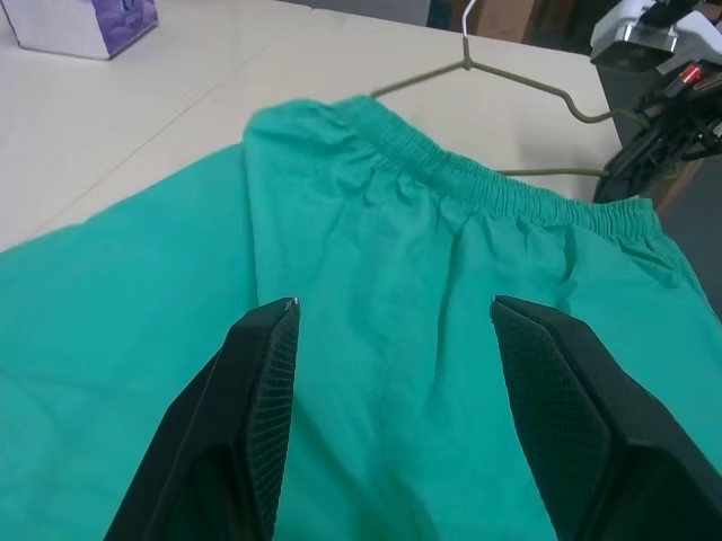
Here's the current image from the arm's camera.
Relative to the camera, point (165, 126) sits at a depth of 35.3 centimetres.
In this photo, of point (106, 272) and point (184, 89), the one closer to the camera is point (106, 272).
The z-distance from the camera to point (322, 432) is 16.7 centimetres.
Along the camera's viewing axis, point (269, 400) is 7.2 centimetres out.
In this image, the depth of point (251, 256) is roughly 24.1 centimetres.
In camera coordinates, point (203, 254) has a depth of 24.1 centimetres.
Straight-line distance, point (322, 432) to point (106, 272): 14.3 centimetres.
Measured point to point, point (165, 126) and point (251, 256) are 18.3 centimetres apart.
